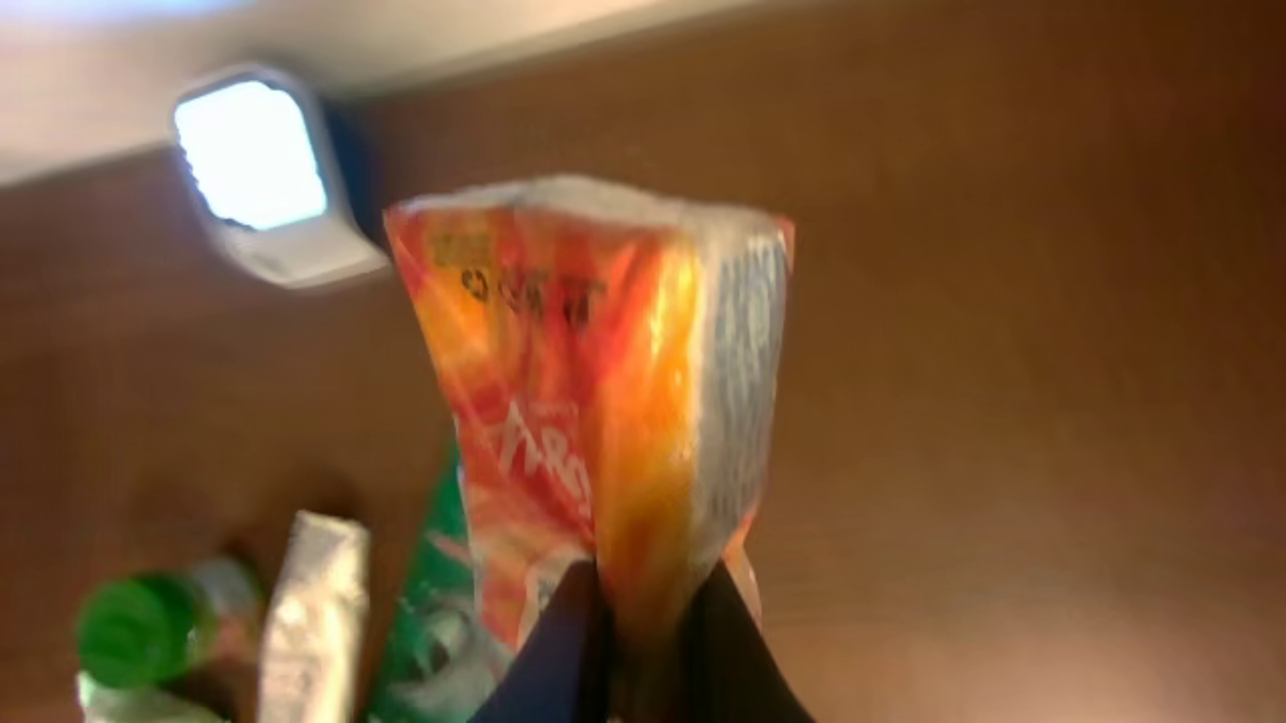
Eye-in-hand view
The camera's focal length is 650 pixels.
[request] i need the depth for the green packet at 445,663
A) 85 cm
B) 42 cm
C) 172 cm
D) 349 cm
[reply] B
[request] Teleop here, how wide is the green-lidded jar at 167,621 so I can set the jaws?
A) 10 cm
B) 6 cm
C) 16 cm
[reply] B
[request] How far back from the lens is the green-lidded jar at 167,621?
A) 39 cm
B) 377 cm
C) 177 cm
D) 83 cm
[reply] A
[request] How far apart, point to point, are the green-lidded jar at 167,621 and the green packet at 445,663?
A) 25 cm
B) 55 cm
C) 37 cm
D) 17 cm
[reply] D
